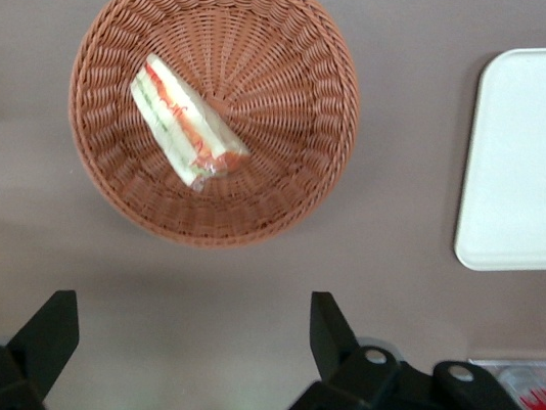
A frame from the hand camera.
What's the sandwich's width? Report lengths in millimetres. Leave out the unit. 57
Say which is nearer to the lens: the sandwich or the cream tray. sandwich
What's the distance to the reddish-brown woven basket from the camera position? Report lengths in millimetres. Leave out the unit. 413
